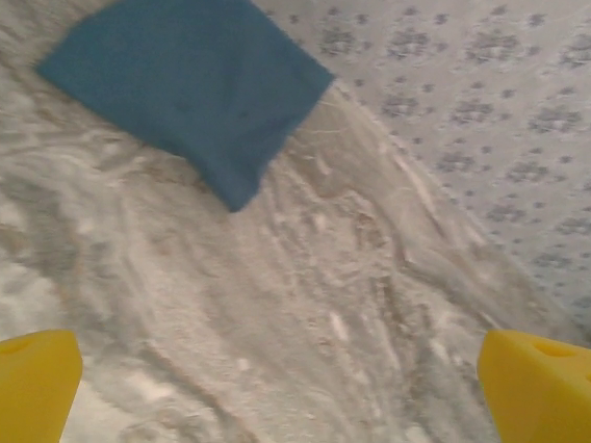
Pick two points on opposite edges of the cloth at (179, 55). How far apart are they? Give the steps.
Physical size ≈ 20.2 cm
Endpoints: (110, 6), (289, 133)
Size in the image = √((289 − 110)² + (133 − 6)²) = 219 px
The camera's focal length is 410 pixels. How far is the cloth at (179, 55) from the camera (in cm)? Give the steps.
Depth = focal length × physical size ÷ size in the image = 410 × 20.2 ÷ 219 = 37.8 cm
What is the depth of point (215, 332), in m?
0.354
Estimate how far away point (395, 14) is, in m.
0.447
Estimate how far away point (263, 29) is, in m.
0.434
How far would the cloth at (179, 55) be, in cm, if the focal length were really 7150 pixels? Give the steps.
Depth = focal length × physical size ÷ size in the image = 7150 × 20.2 ÷ 219 = 659.5 cm
